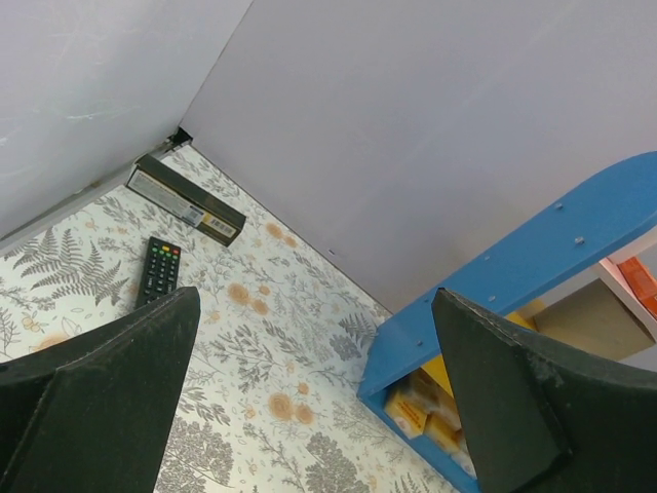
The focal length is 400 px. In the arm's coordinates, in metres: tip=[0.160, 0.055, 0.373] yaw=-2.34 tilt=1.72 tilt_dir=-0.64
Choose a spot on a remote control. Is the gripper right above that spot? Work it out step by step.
Remote control: at (158, 277)
Spot straight below the gripper: below the image
Offset right in the image ≈ 0.001 m
Offset up in the image ≈ 0.282 m
Image right, in the arm's axes = (cos(yaw), sin(yaw)) = (cos(-2.34), sin(-2.34)) = (-0.696, -0.718)
Image up, in the arm's axes = (-sin(yaw), cos(yaw)) = (0.718, -0.696)
Move = offset right · image right + offset up · image up = 0.001 · (-0.696, -0.718) + 0.282 · (0.718, -0.696) = (0.202, -0.197) m
Goal = tip + move = (0.160, 0.055) + (0.202, -0.197) = (0.362, -0.142) m
Distance to move = √(0.202² + (-0.197)²) = 0.282 m
Lined up (within 0.02 m)? 0.282 ≥ 0.02, so no
